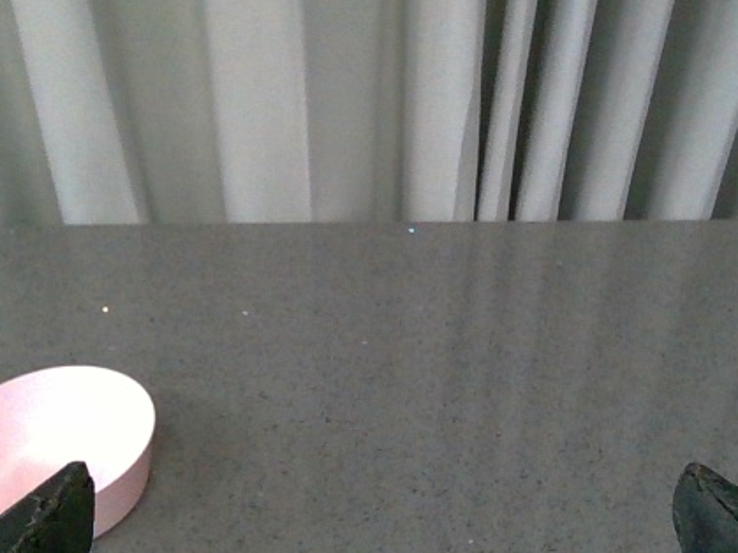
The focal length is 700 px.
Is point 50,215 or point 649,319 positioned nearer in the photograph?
point 649,319

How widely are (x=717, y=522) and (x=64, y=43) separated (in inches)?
25.59

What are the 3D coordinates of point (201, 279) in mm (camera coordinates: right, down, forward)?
(-148, 3, 613)

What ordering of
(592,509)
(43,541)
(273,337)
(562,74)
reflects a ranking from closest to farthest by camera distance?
(43,541) → (592,509) → (273,337) → (562,74)

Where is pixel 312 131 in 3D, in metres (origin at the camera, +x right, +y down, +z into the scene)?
(-0.054, -0.136, 0.667)

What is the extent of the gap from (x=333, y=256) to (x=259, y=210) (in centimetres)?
10.2

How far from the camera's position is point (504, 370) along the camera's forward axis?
0.507 meters

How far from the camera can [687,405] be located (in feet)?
1.578

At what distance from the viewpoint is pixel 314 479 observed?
406 millimetres

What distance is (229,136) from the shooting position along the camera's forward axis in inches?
26.43

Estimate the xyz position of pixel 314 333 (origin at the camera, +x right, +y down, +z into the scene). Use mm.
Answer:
(-43, 45, 543)

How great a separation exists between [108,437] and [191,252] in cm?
27.1

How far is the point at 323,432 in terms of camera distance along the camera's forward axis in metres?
0.442

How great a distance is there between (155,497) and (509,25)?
0.474 m

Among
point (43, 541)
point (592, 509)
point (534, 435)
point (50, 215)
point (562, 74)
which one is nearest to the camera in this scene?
point (43, 541)

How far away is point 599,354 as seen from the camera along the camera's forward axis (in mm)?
530

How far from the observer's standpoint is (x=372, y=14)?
629mm

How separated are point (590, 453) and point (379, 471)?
13.2cm

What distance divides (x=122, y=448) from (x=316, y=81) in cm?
37.7

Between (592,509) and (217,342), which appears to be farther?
(217,342)

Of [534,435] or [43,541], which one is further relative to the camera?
[534,435]

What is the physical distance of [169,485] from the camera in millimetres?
396

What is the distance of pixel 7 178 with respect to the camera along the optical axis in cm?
70.2
